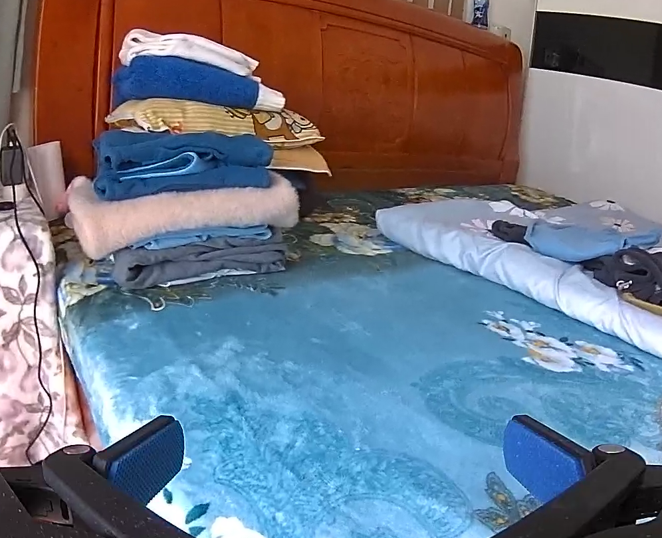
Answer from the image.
The distance between the lens and the spot at 633,335 is 63cm.
The segment joining the spot at 633,335 and the spot at 11,44 has a length of 135cm.
Between the spot at 195,414 and the spot at 460,93, the greater distance from the camera belongs to the spot at 460,93.
In this image, the depth of the spot at 496,13 is roughly 187cm.
The Euclidean distance from the spot at 421,124 to the spot at 460,93 measures 25cm.
The camera is separated from the spot at 421,124 by 155cm.
